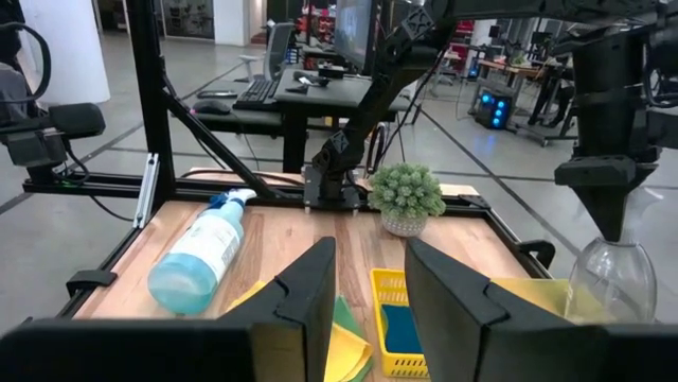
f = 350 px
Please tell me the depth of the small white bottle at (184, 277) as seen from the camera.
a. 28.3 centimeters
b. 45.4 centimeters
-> b.
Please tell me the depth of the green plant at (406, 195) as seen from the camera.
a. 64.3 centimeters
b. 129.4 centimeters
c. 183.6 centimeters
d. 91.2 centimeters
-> a.
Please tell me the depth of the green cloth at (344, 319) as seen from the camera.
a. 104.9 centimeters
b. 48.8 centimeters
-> b.
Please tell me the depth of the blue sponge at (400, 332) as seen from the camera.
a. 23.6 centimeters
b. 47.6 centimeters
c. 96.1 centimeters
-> b.
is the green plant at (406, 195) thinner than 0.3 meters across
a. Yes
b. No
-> a.
